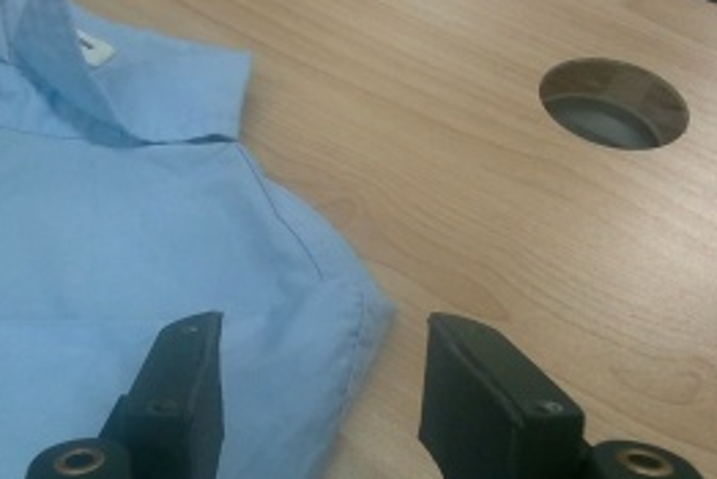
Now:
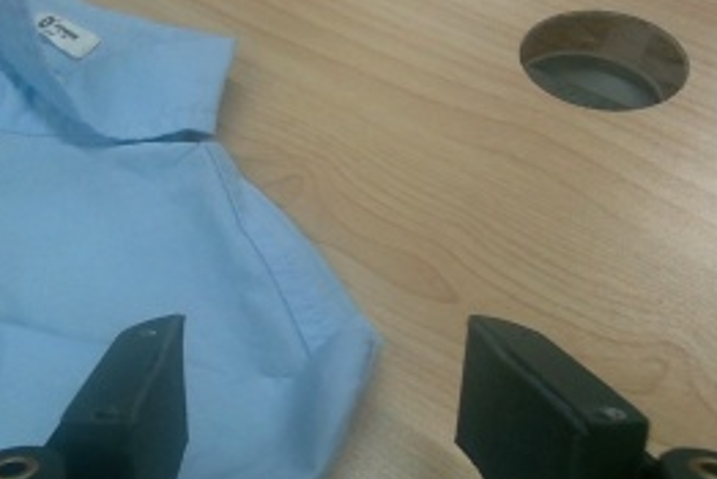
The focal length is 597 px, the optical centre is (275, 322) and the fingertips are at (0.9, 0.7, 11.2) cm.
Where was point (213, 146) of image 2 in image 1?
[243, 146]
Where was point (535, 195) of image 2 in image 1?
[566, 224]
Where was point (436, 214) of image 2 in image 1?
[481, 239]
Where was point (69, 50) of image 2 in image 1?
[87, 59]
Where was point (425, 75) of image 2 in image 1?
[455, 109]
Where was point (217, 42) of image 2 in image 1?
[237, 56]
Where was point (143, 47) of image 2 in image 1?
[164, 59]
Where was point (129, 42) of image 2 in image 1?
[149, 54]
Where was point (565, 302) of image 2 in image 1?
[605, 321]
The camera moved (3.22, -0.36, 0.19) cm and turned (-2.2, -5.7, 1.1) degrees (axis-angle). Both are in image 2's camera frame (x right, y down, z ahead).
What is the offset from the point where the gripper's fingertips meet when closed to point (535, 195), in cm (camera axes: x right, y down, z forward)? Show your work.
In image 1: (566, 224)
Lens distortion: small
With the camera's turn undone = (566, 224) rotated by (2.2, 5.7, -1.1) degrees = (644, 187)
Disparity in x = 644 − 535 = 109 px
Pixels from centre = 644 − 275 = 369 px
Depth = (focal length × move right − pixels from centre × move ahead) / disparity = (597 × 3.22 − 369 × 0.19) / 109 = (1922.34 − 70.11) / 109 = 1852.23 / 109 = 17.0 cm
Right of the camera = (x − centre x) × depth / focal length = (535 − 275) × 17.0 / 597 = 7.4 cm
Down from the camera = (y − centre y) × depth / focal length = (195 − 322) × 17.0 / 597 = -3.6 cm
Offset = (right, down, depth) − fingertips = (7.4, -3.6, 17.0) − (0.9, 0.7, 11.2) = (6.5, -4.3, 5.8) cm
If I closed now, would that point be between the fingertips? no
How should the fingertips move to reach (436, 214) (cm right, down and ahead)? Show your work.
In image 1: (481, 239)
Lens distortion: small
With the camera's turn undone = (481, 239) rotated by (2.2, 5.7, -1.1) degrees = (550, 207)
Disparity in x = 550 − 436 = 114 px
Pixels from centre = 550 − 275 = 275 px
Depth = (focal length × move right − pixels from centre × move ahead) / disparity = (597 × 3.22 − 275 × 0.19) / 114 = (1922.34 − 52.25) / 114 = 1870.09 / 114 = 16.4 cm
Right of the camera = (x − centre x) × depth / focal length = (436 − 275) × 16.4 / 597 = 4.4 cm
Down from the camera = (y − centre y) × depth / focal length = (214 − 322) × 16.4 / 597 = -3.0 cm
Offset = (right, down, depth) − fingertips = (4.4, -3.0, 16.4) − (0.9, 0.7, 11.2) = (3.5, -3.7, 5.2) cm
If I closed now, would that point be between the fingertips? no
